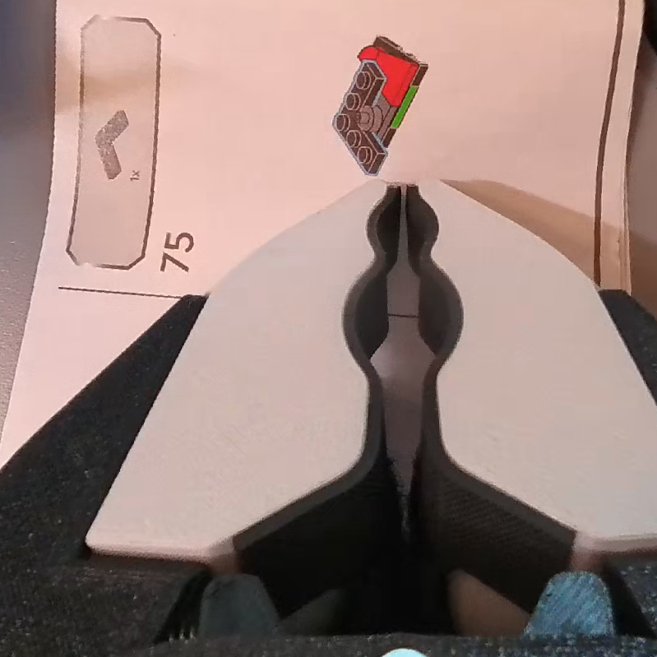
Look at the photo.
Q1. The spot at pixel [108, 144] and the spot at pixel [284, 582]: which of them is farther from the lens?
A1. spot at pixel [108, 144]

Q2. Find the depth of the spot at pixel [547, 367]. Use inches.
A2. 3.2

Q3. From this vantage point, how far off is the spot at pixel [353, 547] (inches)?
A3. 3.1

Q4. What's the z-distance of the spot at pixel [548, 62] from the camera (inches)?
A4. 5.4

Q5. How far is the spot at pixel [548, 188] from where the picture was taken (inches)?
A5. 5.5

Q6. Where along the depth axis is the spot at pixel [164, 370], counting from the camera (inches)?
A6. 3.5

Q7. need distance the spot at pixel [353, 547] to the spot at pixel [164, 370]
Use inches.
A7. 1.3

